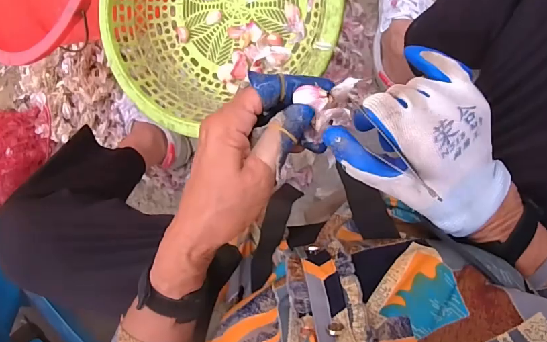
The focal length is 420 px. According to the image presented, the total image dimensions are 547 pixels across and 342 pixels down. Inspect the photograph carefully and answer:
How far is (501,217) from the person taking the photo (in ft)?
0.921

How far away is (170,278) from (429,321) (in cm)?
19.8

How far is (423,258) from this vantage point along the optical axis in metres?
0.282

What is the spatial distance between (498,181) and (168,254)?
0.261 metres

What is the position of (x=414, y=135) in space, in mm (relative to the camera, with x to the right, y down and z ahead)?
(92, -23, 262)

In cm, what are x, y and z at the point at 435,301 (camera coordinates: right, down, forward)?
(10.8, 8.8, 25.2)

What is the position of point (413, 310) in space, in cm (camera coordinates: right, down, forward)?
(9.2, 9.2, 25.2)

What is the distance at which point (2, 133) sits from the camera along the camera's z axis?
93.8cm

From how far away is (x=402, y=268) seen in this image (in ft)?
0.937

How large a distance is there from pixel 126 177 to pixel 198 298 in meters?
0.420

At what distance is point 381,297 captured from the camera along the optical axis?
0.272 meters

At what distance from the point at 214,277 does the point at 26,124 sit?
0.907 meters

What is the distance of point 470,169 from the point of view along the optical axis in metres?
0.272

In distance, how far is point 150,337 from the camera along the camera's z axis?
339mm

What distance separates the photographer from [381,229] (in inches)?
14.64

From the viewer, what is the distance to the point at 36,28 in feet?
2.515
